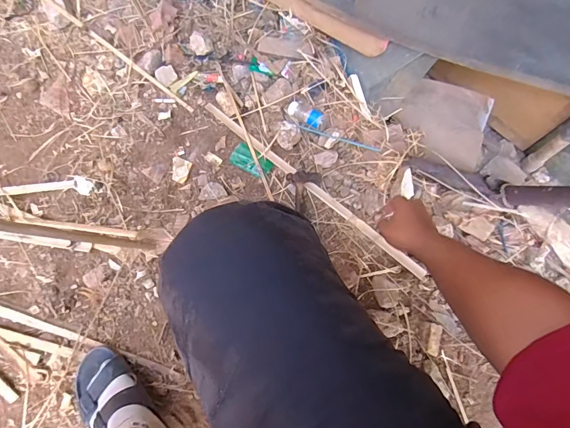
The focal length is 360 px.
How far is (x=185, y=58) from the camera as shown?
953 millimetres

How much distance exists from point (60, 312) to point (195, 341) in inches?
23.14

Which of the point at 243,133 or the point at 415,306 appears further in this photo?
the point at 243,133

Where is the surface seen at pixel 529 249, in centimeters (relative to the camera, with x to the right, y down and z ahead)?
(51.7, 7.4, 78.4)

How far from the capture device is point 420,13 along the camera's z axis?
680mm

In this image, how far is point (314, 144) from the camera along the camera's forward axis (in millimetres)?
868

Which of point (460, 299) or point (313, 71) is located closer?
point (460, 299)

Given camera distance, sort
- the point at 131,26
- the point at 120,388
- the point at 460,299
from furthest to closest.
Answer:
the point at 131,26
the point at 120,388
the point at 460,299

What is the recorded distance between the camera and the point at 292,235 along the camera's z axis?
358 millimetres

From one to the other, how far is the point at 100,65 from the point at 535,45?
988 millimetres

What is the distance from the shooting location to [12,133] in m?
0.921

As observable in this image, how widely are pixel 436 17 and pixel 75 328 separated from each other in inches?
36.37

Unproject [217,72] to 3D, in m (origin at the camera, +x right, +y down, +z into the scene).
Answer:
(-0.177, -0.369, 0.936)

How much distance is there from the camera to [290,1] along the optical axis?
3.027ft

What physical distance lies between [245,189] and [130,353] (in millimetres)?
415

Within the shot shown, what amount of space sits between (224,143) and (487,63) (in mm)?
566

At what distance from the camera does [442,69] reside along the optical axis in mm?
846

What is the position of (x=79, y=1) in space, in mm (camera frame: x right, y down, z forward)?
(-584, -605, 1010)

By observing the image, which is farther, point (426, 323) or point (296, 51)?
point (296, 51)

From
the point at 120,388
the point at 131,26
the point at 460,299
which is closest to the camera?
the point at 460,299

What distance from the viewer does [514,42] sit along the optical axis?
0.615m

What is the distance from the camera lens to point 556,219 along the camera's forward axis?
0.798 metres

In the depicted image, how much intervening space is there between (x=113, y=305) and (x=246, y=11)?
0.800 metres
